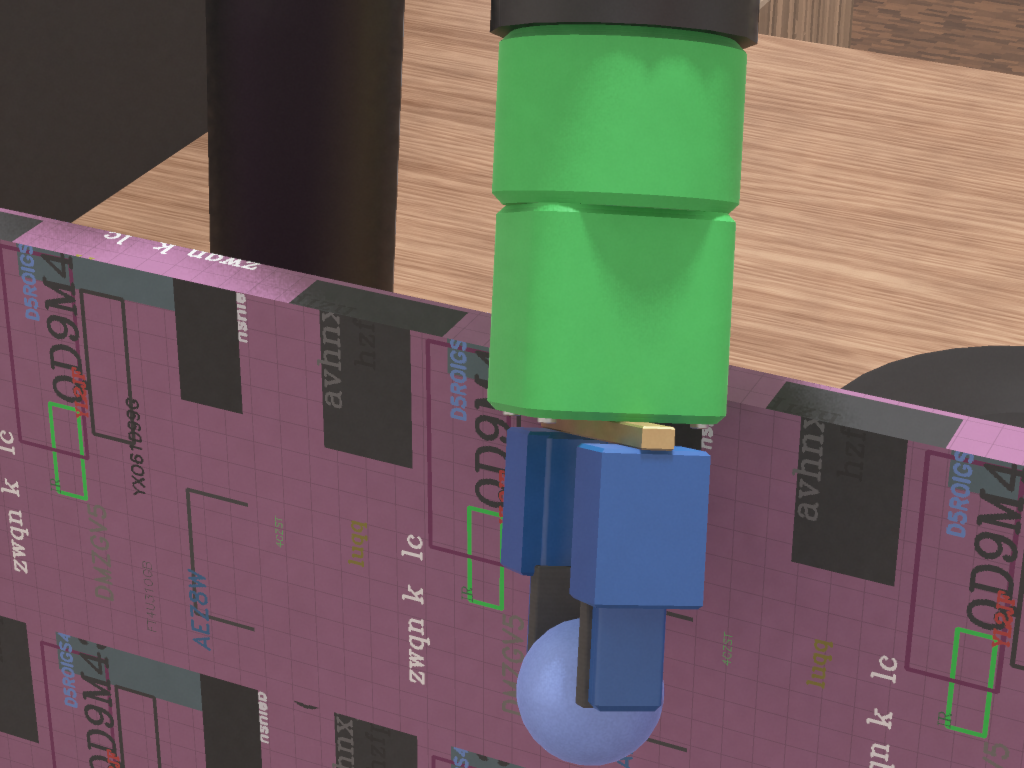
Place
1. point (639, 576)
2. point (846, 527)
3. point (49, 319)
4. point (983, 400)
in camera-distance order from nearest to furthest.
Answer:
point (639, 576) → point (846, 527) → point (49, 319) → point (983, 400)

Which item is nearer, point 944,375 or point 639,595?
point 639,595

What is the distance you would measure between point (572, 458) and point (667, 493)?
2.62 inches

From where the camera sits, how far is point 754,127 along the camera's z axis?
1.725 metres

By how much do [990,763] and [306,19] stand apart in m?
0.341

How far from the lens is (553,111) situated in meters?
0.629

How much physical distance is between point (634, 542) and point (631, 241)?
0.256ft

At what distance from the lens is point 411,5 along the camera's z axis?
1943 mm

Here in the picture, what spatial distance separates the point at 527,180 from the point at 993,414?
769mm

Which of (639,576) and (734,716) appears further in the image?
(734,716)

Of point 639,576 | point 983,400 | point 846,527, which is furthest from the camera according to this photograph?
point 983,400

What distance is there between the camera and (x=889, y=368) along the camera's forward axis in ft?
4.499

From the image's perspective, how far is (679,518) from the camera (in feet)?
2.034

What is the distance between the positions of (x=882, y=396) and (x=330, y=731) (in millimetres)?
613

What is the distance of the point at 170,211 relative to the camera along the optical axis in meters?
1.596

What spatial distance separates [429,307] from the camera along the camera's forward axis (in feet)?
2.412

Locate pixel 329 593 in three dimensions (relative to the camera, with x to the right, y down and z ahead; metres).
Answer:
(-0.058, 0.067, 0.782)

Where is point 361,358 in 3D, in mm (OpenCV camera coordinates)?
(-45, -8, 734)

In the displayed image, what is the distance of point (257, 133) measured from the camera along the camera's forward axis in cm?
87.1

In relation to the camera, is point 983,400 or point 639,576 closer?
point 639,576

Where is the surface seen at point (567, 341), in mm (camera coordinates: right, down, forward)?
(14, -11, 628)

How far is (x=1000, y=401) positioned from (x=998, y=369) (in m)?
0.026

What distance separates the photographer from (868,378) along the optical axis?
136.1 cm
